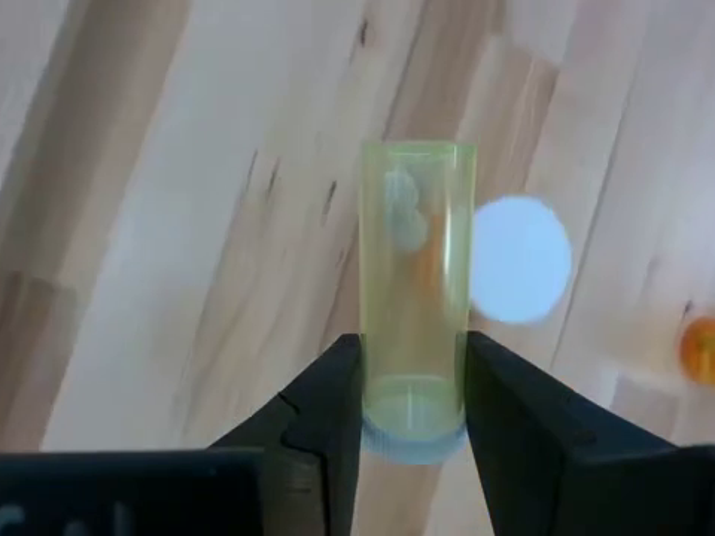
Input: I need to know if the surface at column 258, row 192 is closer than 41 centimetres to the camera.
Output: Yes.
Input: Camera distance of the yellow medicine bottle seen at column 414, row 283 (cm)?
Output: About 9.4 centimetres.
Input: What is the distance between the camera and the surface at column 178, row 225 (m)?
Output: About 0.204 metres.
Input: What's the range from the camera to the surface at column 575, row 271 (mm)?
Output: About 252 millimetres.
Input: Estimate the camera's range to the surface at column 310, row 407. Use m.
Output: About 0.071 metres.
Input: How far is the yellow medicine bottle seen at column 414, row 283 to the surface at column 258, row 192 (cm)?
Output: About 13.6 centimetres.
